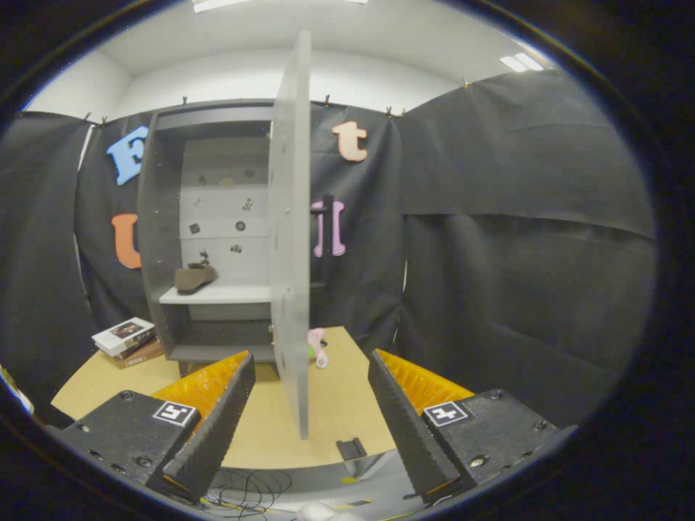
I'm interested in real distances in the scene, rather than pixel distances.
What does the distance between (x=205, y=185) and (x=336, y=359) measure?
0.875 meters

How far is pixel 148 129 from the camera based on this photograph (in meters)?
0.374

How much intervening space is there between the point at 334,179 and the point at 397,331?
99.6 cm

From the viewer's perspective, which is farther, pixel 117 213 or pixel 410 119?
pixel 410 119

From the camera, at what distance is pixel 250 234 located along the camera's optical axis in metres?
0.779

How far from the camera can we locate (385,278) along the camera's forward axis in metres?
1.215

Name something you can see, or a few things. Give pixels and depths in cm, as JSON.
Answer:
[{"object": "shoe cabinet", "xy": [216, 239], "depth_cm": 73.8}, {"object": "small pink toy", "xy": [316, 345], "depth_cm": 85.4}, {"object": "brown shoe", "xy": [195, 277], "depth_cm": 55.0}, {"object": "wooden table", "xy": [338, 412], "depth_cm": 47.4}]

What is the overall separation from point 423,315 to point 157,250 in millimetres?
1148

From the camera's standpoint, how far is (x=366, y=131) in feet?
3.358

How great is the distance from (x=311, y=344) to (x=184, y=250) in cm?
62.8

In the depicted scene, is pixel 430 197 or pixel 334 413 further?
pixel 430 197

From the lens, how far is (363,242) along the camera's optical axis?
1.154 metres

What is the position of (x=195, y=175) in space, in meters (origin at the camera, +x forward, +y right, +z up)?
(0.681, -0.531, 0.367)

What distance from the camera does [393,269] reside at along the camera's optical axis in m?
1.215

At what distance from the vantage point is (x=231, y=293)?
57.7 centimetres

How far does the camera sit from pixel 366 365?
2.462ft

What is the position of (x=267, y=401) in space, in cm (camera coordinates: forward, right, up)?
(49.8, -19.6, -43.0)
